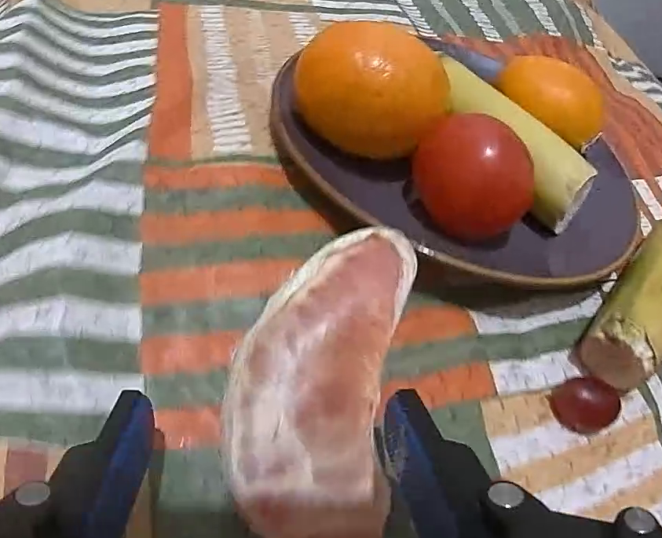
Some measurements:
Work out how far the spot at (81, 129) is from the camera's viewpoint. approximately 193 mm
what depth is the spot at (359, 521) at approximately 102 mm
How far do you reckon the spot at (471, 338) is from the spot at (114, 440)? approximately 127 mm
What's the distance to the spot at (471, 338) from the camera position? approximately 170 mm
